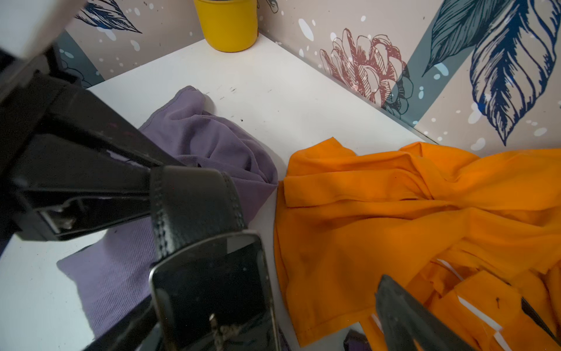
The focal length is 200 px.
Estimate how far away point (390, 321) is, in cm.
8.5
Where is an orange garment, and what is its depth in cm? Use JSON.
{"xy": [417, 211], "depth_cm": 28.1}
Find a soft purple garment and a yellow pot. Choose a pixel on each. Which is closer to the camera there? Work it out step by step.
Soft purple garment: pixel (217, 146), depth ≈ 32.3 cm
Yellow pot: pixel (226, 17), depth ≈ 48.1 cm
Comparison: 32.3 < 48.1
Closer: soft purple garment
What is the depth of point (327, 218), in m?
0.306
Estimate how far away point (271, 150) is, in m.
0.399
